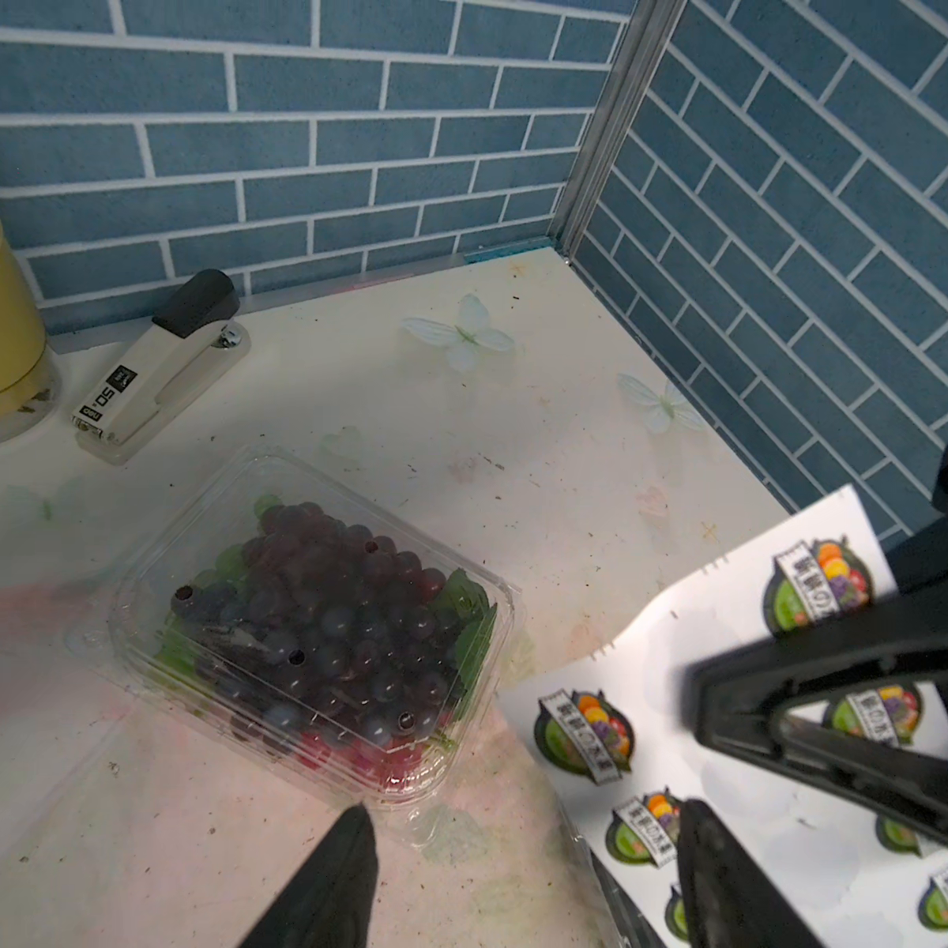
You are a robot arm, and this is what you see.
<question>Hey, is the sticker sheet located at (876, 886) within 0.11m of your fingertips right now?
A) No
B) Yes</question>
<answer>B</answer>
<question>Hey, is the stapler located at (191, 344) within 0.17m of your fingertips right now?
A) No
B) Yes</question>
<answer>A</answer>
